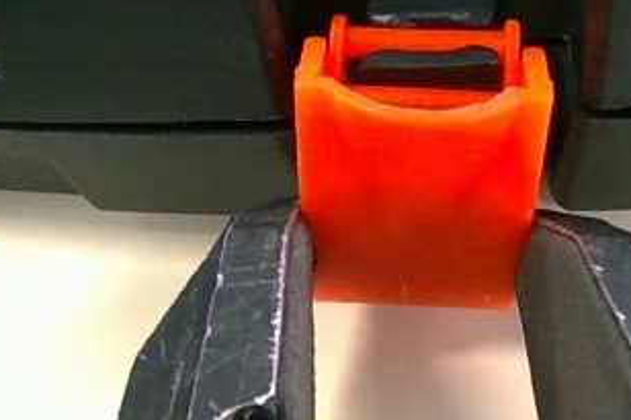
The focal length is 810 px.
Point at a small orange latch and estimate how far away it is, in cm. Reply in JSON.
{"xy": [418, 177], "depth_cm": 9.1}
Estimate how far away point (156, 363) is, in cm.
6.9
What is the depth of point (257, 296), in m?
0.075
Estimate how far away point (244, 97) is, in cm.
9.5
